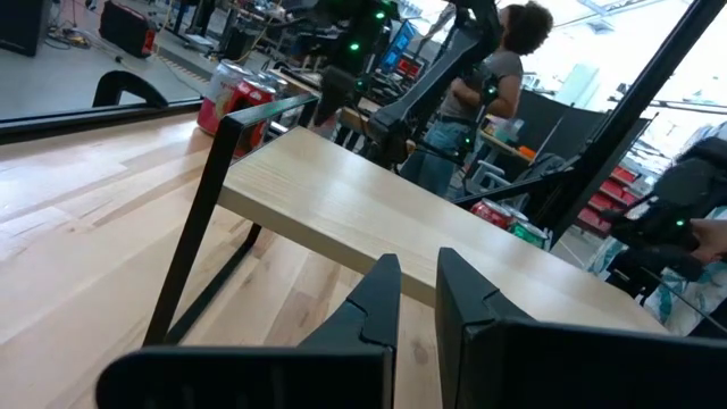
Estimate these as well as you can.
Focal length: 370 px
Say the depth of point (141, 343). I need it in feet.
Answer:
Around 0.9 feet.
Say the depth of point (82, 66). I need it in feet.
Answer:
Around 9.8 feet.
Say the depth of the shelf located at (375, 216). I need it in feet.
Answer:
Around 0.9 feet.
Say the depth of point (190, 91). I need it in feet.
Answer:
Around 11.6 feet.
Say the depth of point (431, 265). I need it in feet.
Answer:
Around 0.8 feet.
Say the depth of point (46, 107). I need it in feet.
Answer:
Around 7.0 feet.
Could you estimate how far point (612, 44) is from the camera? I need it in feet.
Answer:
About 11.6 feet from the camera.
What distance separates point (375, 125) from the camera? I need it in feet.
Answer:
It's 2.3 feet away.
